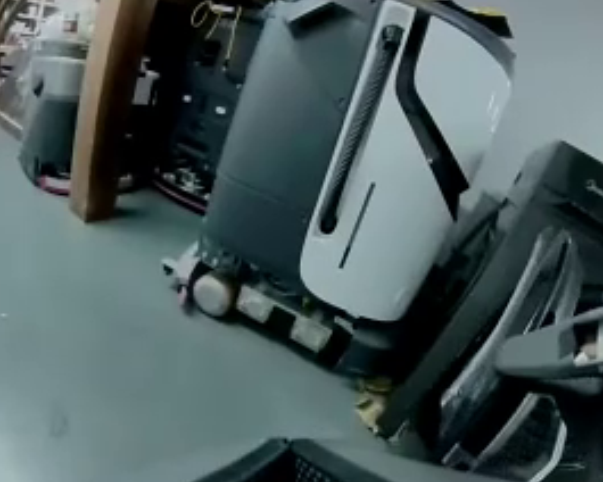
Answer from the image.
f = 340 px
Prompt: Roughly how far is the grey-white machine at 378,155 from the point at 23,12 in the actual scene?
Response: 240.1 cm

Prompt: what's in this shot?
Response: A tilted view of a workshop-like space with a large grey and white wheeled machine, a wooden post, other equipment behind it and dark gear on the right, all on a grey-green floor.

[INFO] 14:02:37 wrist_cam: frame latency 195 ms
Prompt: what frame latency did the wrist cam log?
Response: The wrist cam logged a frame latency of 195 ms.

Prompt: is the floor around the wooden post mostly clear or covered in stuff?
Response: The floor by the wooden post is mostly clear.

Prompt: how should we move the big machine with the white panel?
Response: Roll it slowly, don't pull on the panel.

